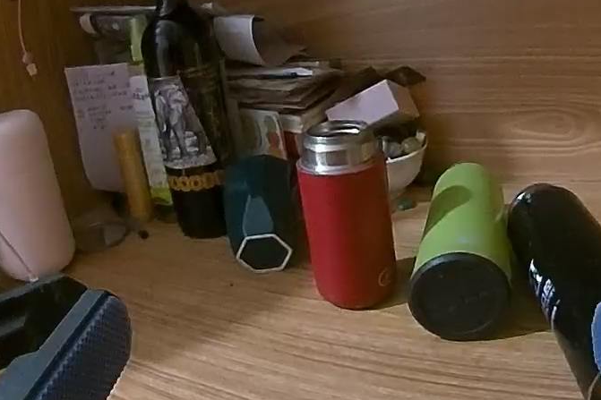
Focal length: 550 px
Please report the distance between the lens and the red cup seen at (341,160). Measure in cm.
It's 36.3 centimetres away.
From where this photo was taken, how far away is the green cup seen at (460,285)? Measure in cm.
32.7 centimetres.
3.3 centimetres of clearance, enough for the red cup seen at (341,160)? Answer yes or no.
No.
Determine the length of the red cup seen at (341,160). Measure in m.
Around 0.134 metres long.
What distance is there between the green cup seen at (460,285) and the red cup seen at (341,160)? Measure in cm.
Straight line: 11.2 centimetres.
